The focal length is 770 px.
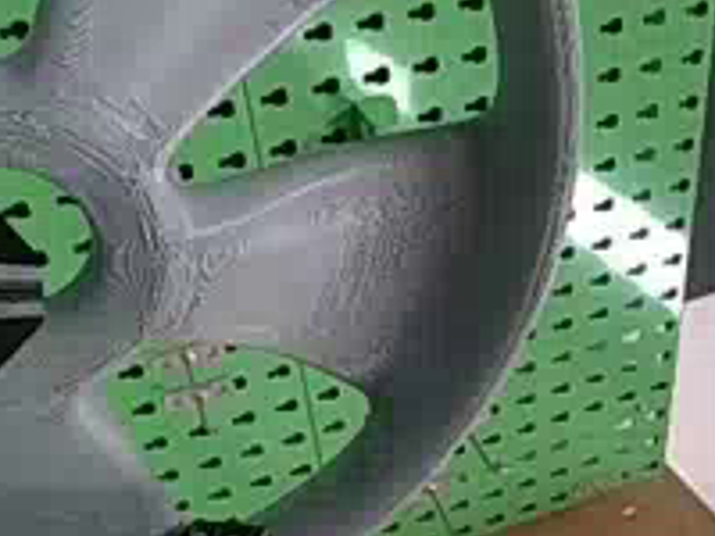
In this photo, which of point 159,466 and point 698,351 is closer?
point 159,466

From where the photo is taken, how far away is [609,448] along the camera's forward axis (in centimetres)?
106.7

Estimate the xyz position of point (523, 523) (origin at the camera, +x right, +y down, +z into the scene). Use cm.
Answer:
(23.6, 36.3, 108.7)

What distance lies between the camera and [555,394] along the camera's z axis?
3.235ft

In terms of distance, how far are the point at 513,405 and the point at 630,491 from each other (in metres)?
0.287

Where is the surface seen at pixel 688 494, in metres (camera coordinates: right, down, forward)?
(0.474, 0.326, 1.101)

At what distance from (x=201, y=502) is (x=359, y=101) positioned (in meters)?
0.498

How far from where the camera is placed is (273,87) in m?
0.700

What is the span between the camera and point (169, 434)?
2.749 ft

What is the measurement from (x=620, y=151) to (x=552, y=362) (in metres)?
0.273

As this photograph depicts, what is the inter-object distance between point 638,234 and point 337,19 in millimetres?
446

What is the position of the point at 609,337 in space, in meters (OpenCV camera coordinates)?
(0.315, 0.088, 0.968)

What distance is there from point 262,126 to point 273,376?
0.926 feet

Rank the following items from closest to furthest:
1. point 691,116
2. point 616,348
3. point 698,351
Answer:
point 691,116 < point 616,348 < point 698,351

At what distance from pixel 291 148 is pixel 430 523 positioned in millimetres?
570

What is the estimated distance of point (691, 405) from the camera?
1.212 meters

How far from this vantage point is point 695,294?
1.084 meters

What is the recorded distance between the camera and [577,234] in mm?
879

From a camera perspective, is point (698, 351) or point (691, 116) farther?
point (698, 351)

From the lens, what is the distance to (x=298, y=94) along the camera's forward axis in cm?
71.1

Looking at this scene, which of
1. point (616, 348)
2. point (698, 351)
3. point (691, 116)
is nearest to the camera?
point (691, 116)

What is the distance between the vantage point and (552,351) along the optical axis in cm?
94.9
